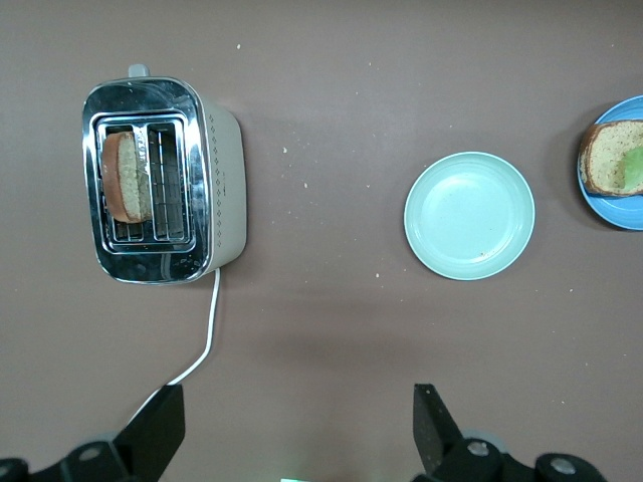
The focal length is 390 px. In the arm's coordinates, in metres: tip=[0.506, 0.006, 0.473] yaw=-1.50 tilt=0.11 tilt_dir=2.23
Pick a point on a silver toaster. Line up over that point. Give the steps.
Silver toaster: pixel (186, 138)
Spot straight below the gripper: (344, 239)
Error right in the picture ≈ -0.176 m
Error up in the picture ≈ 0.146 m
Picture right, in the arm's axes = (cos(yaw), sin(yaw)) = (cos(-1.50), sin(-1.50)) = (0.071, -0.997)
Picture up, in the arm's axes = (-sin(yaw), cos(yaw)) = (0.997, 0.071)
Move = error right · picture right + error up · picture up = -0.176 · (0.071, -0.997) + 0.146 · (0.997, 0.071) = (0.133, 0.186) m
Goal = tip + move = (0.506, 0.006) + (0.133, 0.186) = (0.639, 0.192) m
Length of the move = √(0.133² + 0.186²) = 0.229 m
Lined up already (within 0.02 m)? 0.229 ≥ 0.02, so no
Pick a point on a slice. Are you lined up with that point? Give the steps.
Slice: pixel (124, 170)
Spot straight below the gripper: (344, 239)
Error right in the picture ≈ -0.234 m
Error up in the picture ≈ 0.109 m
Picture right, in the arm's axes = (cos(yaw), sin(yaw)) = (cos(-1.50), sin(-1.50)) = (0.071, -0.997)
Picture up, in the arm's axes = (-sin(yaw), cos(yaw)) = (0.997, 0.071)
Move = error right · picture right + error up · picture up = -0.234 · (0.071, -0.997) + 0.109 · (0.997, 0.071) = (0.092, 0.241) m
Goal = tip + move = (0.506, 0.006) + (0.092, 0.241) = (0.598, 0.247) m
Length of the move = √(0.092² + 0.241²) = 0.258 m
Lined up (within 0.02 m)? 0.258 ≥ 0.02, so no
